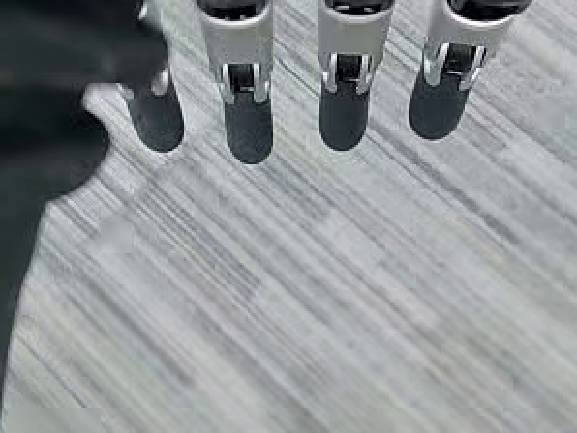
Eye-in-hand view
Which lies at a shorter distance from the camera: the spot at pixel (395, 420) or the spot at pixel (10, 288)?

the spot at pixel (10, 288)

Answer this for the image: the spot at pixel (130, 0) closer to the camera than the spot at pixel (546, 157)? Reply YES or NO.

YES

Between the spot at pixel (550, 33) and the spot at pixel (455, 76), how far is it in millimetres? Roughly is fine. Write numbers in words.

six hundred fifty millimetres

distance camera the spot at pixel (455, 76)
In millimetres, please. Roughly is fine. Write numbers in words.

one hundred fifty-nine millimetres

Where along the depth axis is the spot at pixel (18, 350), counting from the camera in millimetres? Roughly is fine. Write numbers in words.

six hundred seven millimetres

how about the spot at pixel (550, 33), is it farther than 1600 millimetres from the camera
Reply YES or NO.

NO

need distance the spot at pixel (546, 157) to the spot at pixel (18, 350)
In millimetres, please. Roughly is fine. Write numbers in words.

five hundred ninety-five millimetres

